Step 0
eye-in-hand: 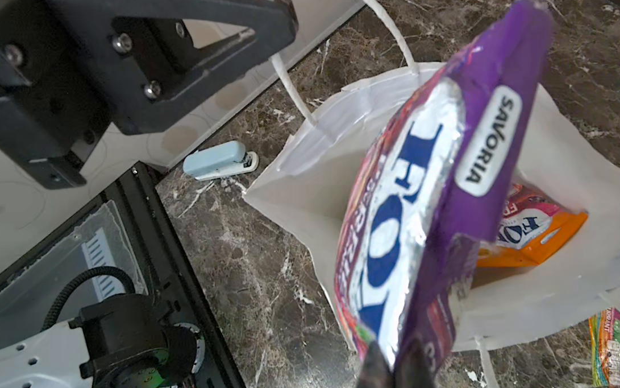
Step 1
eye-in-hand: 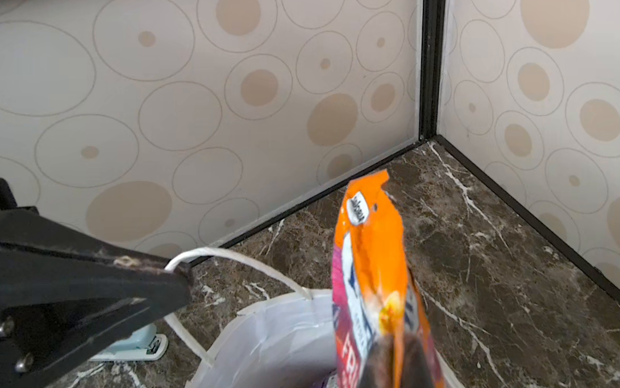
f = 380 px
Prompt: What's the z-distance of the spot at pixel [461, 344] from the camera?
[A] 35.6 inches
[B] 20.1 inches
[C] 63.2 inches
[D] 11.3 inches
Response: [B] 20.1 inches

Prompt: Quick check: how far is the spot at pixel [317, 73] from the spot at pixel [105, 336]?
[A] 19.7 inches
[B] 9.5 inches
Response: [A] 19.7 inches

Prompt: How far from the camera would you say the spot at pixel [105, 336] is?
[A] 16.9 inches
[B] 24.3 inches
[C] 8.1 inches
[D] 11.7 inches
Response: [C] 8.1 inches

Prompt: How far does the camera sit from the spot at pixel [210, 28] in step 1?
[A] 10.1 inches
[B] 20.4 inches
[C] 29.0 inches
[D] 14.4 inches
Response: [B] 20.4 inches

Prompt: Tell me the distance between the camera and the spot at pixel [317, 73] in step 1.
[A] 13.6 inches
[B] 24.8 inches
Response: [B] 24.8 inches

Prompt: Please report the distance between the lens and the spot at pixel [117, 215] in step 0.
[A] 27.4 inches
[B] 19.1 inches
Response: [A] 27.4 inches

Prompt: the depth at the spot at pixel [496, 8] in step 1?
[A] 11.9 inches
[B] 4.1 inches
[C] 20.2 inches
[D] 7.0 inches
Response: [C] 20.2 inches

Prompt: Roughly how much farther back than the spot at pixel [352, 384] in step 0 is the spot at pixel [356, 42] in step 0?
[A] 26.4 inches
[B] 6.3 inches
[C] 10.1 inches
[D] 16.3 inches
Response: [B] 6.3 inches

